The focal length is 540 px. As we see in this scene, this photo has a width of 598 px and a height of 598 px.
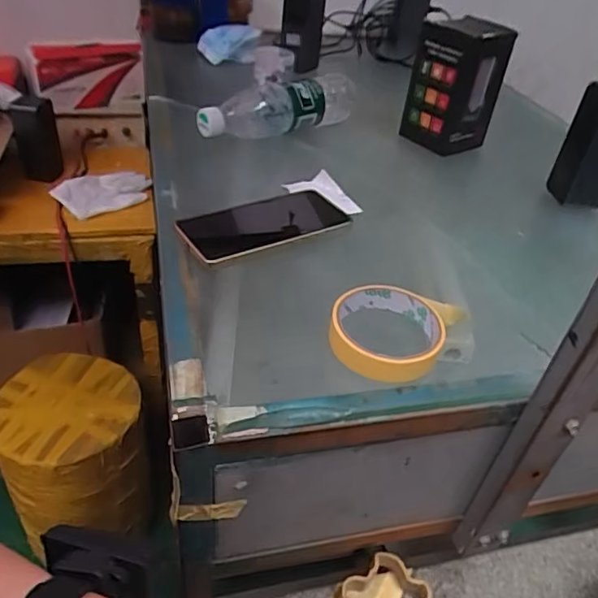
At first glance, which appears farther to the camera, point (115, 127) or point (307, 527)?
point (115, 127)

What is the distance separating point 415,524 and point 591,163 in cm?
43.4

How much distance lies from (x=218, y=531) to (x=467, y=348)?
1.162ft

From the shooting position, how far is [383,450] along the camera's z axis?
1.307 feet

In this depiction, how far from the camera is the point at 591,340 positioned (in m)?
0.338

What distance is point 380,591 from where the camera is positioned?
50.7cm

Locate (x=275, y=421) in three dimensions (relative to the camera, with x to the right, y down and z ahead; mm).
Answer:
(-16, 81, 359)

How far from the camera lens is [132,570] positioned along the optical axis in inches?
12.43

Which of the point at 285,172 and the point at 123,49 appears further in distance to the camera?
the point at 123,49

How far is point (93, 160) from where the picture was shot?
1.014 m

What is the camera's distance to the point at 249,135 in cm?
69.1

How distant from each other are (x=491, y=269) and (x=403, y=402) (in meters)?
0.247

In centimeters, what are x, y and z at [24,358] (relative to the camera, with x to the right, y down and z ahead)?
(-47.8, 10.4, 94.6)

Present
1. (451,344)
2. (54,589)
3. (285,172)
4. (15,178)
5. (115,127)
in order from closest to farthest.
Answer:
(54,589) < (451,344) < (285,172) < (15,178) < (115,127)

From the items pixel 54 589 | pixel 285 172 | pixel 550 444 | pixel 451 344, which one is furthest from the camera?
pixel 285 172

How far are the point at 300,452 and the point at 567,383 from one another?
18.5 centimetres

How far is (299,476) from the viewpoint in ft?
1.277

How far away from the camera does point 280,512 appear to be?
0.417 m

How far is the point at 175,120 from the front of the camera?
2.494 ft

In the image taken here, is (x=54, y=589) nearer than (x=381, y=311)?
Yes

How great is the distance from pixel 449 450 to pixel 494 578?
200mm

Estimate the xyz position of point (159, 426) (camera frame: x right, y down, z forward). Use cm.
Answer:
(-24.7, 22.7, 96.3)

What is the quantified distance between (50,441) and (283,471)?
558mm
